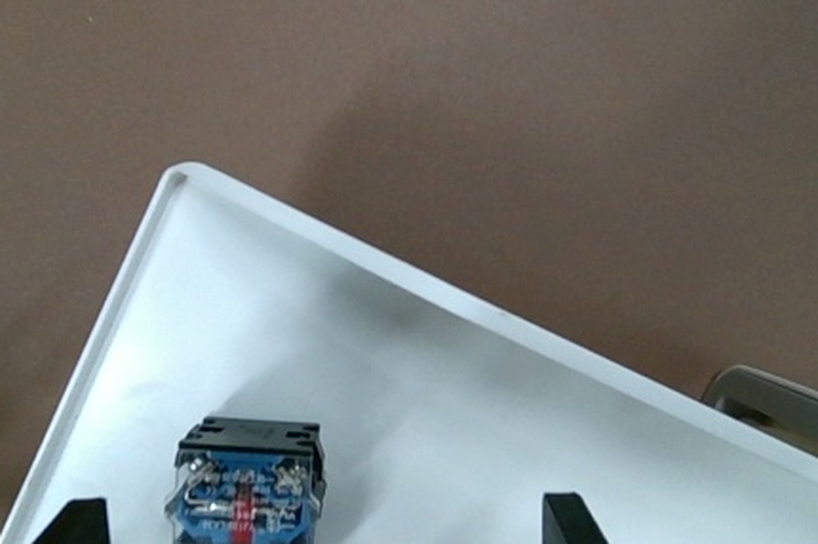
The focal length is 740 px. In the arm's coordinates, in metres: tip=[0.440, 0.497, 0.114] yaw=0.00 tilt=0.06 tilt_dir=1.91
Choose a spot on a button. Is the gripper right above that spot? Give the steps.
Button: at (248, 514)
Spot straight below the gripper: (340, 437)
Error right in the picture ≈ -0.020 m
Error up in the picture ≈ -0.006 m
Picture right, in the arm's axes = (cos(yaw), sin(yaw)) = (cos(0.00), sin(0.00)) = (1.000, 0.000)
Picture up, in the arm's axes = (-sin(yaw), cos(yaw)) = (0.000, 1.000)
Move = error right × picture right + error up × picture up = -0.020 × (1.000, 0.000) + (-0.006) × (0.000, 1.000) = (-0.020, -0.006) m
New position = tip + move = (0.440, 0.497) + (-0.020, -0.006) = (0.420, 0.491) m
Distance to move = √((-0.020)² + (-0.006)²) = 0.021 m
Lined up (within 0.02 m)? 0.021 ≥ 0.02, so no
